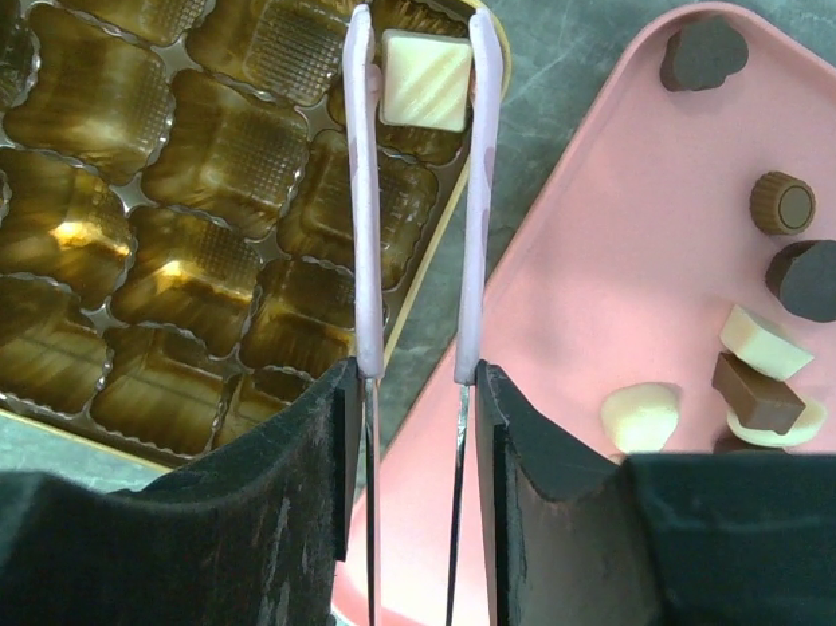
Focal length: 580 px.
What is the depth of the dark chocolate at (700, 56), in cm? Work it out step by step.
Real size ≈ 2.4 cm
Edge pixels: (682, 28), (719, 84)
Size in the image = √((719 - 682)² + (84 - 28)²) = 67 px
Depth = focal length × real size / size in the image = 580 × 2.4 / 67 = 20.8 cm
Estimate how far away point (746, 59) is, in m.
0.20
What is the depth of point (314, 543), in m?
0.09
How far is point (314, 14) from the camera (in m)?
0.20
